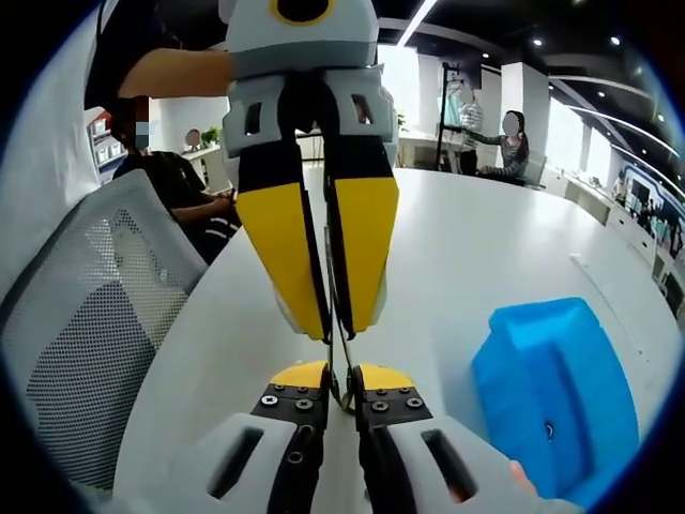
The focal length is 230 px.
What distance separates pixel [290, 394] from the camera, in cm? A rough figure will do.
Estimated at 7cm.
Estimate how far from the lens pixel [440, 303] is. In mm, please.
The camera is 193mm from pixel [440, 303].
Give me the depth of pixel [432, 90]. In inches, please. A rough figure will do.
Roughly 114in.
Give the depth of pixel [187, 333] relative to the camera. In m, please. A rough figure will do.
It's roughly 0.16m from the lens.
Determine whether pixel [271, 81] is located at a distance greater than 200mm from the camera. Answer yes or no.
No.
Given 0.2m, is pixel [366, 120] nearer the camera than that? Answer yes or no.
Yes.
